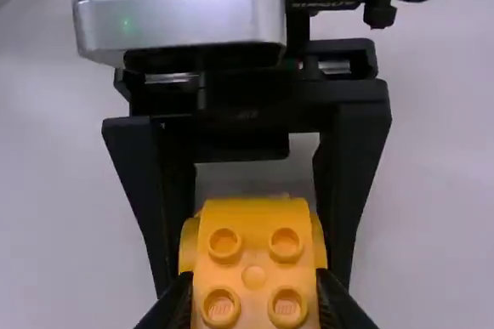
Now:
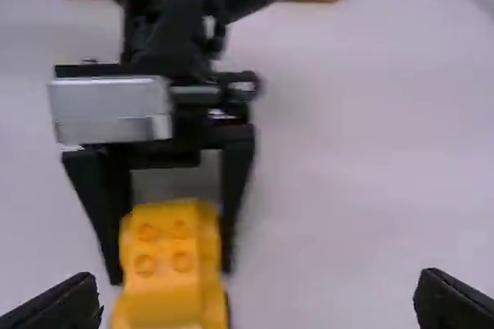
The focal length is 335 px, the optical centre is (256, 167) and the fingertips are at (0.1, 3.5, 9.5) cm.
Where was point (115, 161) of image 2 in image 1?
[175, 142]
